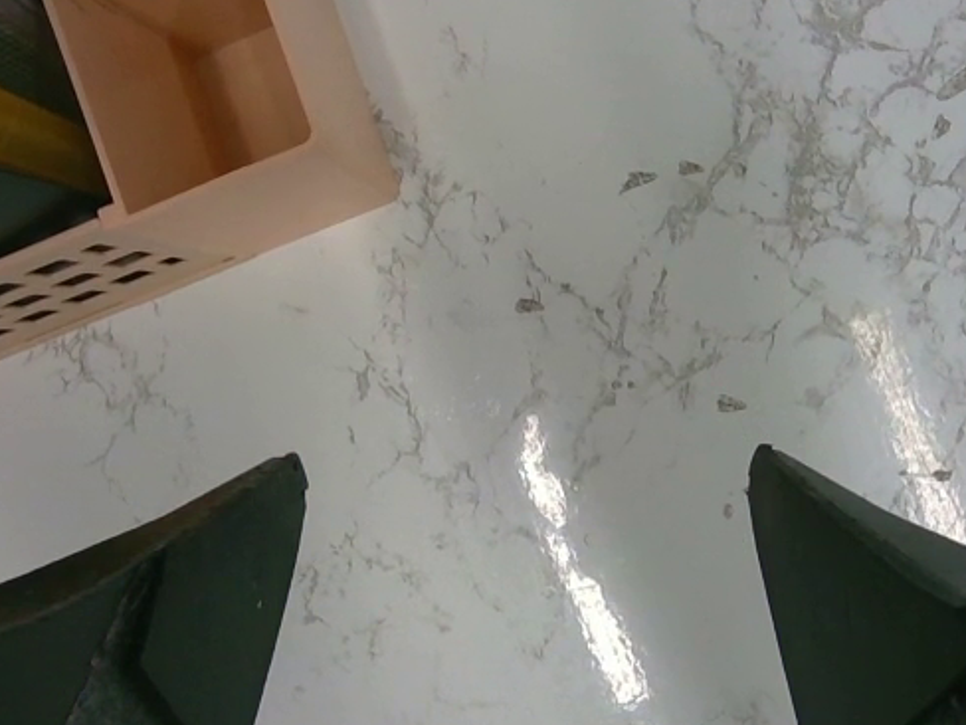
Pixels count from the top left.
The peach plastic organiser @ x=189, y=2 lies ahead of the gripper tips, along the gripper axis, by 7.6 in.
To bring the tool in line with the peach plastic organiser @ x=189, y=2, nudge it left.
